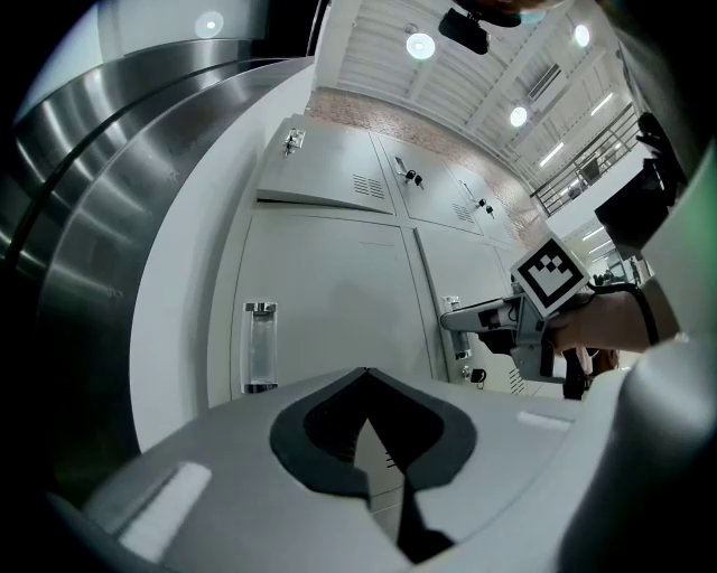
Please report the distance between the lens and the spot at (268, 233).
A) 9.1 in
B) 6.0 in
A)
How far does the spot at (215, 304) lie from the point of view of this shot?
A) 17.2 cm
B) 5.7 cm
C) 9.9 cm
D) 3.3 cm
A)
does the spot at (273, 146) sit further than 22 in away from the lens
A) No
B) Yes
A)
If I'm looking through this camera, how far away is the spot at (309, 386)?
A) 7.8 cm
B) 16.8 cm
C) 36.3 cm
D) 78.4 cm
A)
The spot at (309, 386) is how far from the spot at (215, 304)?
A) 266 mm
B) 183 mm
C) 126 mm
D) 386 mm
B)
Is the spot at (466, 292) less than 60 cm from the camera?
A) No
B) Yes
B)
